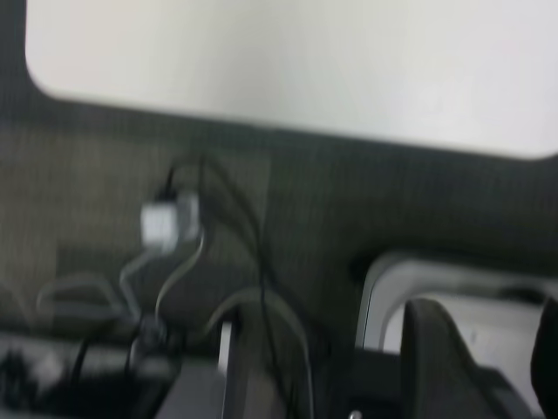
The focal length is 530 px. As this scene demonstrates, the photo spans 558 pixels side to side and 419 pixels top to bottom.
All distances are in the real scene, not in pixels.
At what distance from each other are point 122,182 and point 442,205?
2.175ft

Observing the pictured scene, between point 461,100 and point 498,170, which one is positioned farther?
point 498,170

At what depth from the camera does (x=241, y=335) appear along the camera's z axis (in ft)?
3.805

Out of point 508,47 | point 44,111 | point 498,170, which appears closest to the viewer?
point 508,47

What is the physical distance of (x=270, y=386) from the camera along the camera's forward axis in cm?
116.7

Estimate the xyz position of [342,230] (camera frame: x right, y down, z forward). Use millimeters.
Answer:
(118, 29, 1101)

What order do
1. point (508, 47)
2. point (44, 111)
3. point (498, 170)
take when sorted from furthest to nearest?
point (44, 111), point (498, 170), point (508, 47)

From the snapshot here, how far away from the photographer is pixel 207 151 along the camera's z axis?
1.107m

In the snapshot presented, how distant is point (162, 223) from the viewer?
3.416 feet

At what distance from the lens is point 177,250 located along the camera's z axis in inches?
45.36

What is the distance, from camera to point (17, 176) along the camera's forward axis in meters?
1.149

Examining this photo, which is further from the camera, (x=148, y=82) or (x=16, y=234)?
(x=16, y=234)

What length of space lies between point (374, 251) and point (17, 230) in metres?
0.766

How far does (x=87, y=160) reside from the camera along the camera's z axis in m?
1.132

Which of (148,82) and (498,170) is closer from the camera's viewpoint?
(148,82)

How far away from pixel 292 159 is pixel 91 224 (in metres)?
0.457

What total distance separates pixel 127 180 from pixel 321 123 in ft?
2.608

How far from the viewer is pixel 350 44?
1.351 feet

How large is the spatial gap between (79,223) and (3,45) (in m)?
0.396

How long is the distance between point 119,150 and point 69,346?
0.456m

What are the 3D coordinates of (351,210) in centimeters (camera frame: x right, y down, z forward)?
(13.7, -1.0, 109.3)

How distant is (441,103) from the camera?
415mm

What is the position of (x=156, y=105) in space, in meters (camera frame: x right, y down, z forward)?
(-0.103, -0.089, 0.431)
